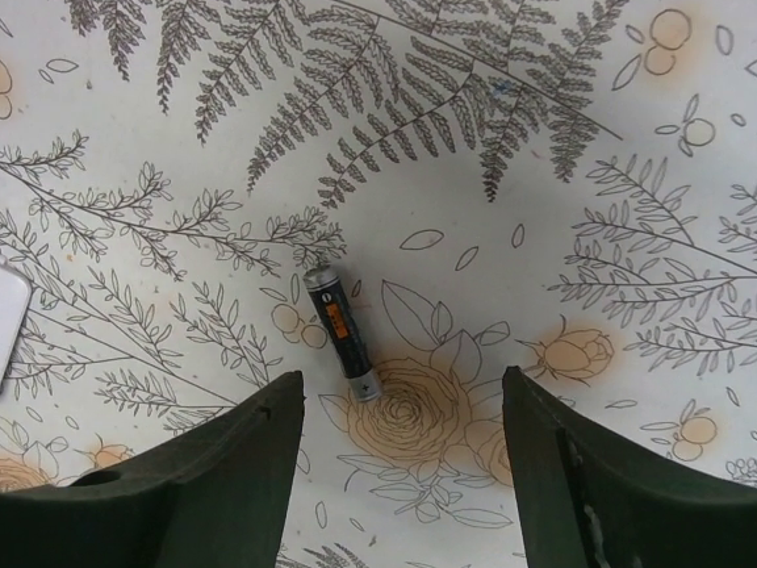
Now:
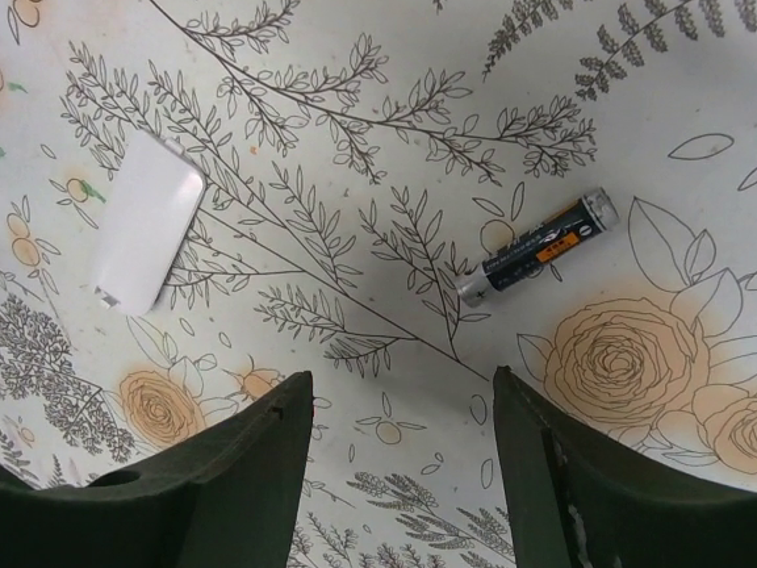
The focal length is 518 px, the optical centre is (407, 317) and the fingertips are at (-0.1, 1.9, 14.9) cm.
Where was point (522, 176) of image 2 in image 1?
[294, 269]
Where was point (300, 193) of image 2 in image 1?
[117, 292]
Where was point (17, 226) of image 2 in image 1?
out of view
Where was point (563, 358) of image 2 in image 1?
[359, 411]
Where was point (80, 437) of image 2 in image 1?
out of view
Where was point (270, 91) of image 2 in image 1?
[76, 209]
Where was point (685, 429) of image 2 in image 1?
[465, 458]
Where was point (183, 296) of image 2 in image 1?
[26, 387]
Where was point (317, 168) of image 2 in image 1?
[128, 271]
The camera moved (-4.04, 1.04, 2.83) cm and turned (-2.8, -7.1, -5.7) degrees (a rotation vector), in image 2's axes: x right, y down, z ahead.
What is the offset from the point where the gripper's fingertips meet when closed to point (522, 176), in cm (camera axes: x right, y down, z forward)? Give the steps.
Same point in image 1: (294, 269)
Lens distortion: small
Without the rotation = (294, 269) rotated by (2.8, 7.1, 5.7) degrees = (366, 237)
Parallax in x = 366 - 522 = -156 px
Pixels from centre = 366 - 407 = -41 px
Depth = (focal length · move right - pixels from centre · move ahead) / parallax = (518 · (-4.04) - (-41) · 2.83) / (-156) = (-2092.72 - (-116.03)) / (-156) = -1976.69 / (-156) = 12.7 cm
Right of the camera = (x - centre x) · depth / focal length = (522 - 407) · 12.7 / 518 = 2.8 cm
Down from the camera = (y - centre y) · depth / focal length = (176 - 317) · 12.7 / 518 = -3.5 cm
Offset = (right, down, depth) - fingertips = (2.8, -3.5, 12.7) - (-0.1, 1.9, 14.9) = (2.9, -5.4, -2.2) cm
Would the fingertips close on that exact spot? no
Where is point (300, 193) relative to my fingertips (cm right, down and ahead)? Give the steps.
Same point in image 1: (117, 292)
Lens distortion: small
Without the rotation = (117, 292) rotated by (2.8, 7.1, 5.7) degrees = (200, 245)
Parallax in x = 200 - 300 = -100 px
Pixels from centre = 200 - 407 = -207 px
Depth = (focal length · move right - pixels from centre · move ahead) / parallax = (518 · (-4.04) - (-207) · 2.83) / (-100) = (-2092.72 - (-585.81)) / (-100) = -1506.91 / (-100) = 15.1 cm
Right of the camera = (x - centre x) · depth / focal length = (300 - 407) · 15.1 / 518 = -3.1 cm
Down from the camera = (y - centre y) · depth / focal length = (193 - 317) · 15.1 / 518 = -3.6 cm
Offset = (right, down, depth) - fingertips = (-3.1, -3.6, 15.1) - (-0.1, 1.9, 14.9) = (-3.0, -5.5, 0.2) cm
Would the fingertips close on that exact spot? no
